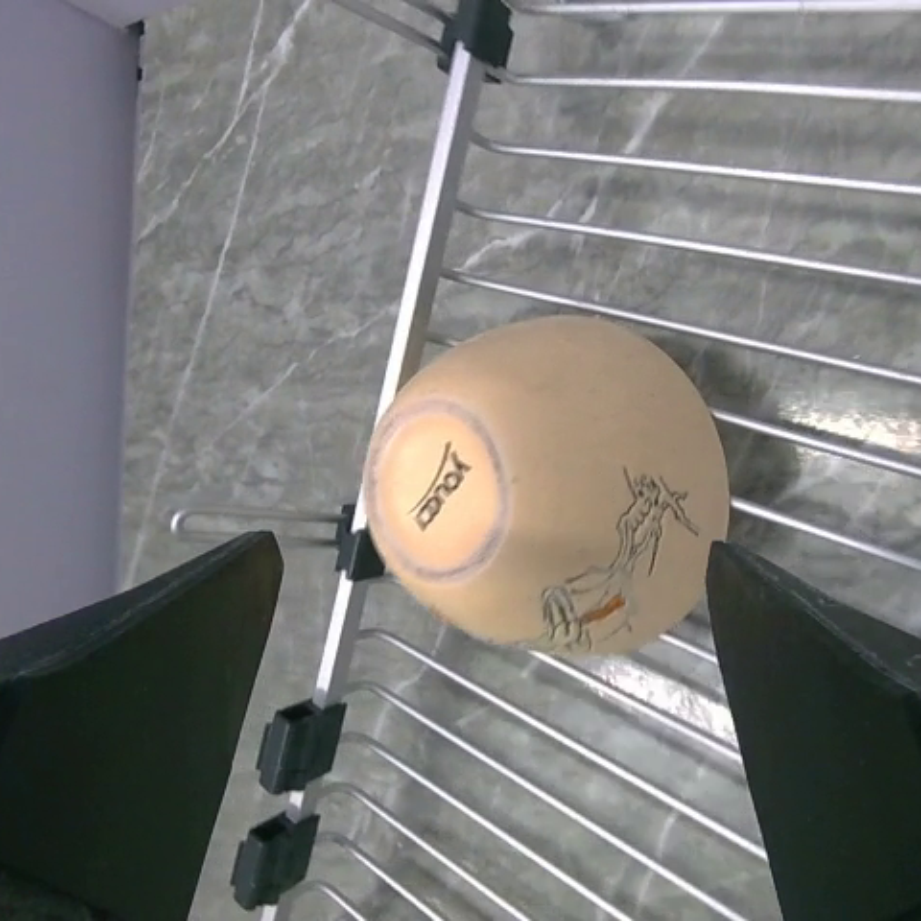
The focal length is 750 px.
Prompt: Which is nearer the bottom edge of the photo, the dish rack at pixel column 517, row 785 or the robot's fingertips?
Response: the dish rack at pixel column 517, row 785

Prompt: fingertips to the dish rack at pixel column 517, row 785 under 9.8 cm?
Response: no

